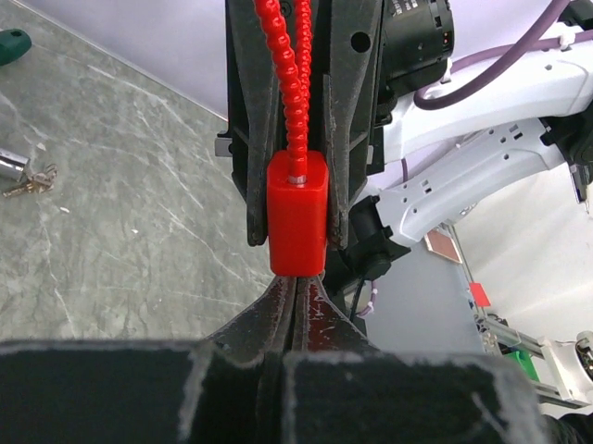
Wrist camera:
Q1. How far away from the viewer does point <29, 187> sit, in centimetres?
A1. It's 38.2cm away.

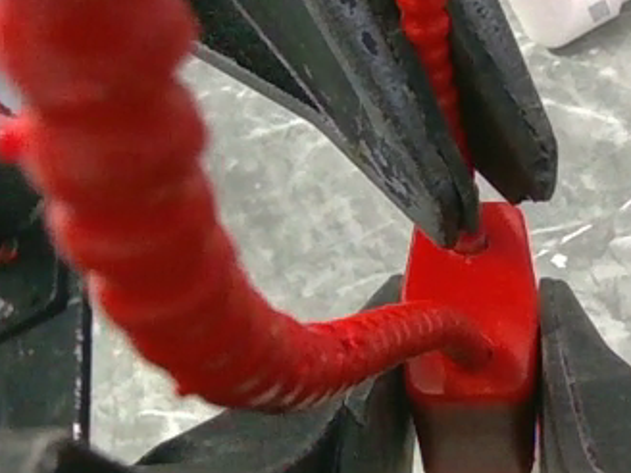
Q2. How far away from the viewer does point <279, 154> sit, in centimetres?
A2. It's 51.5cm away.

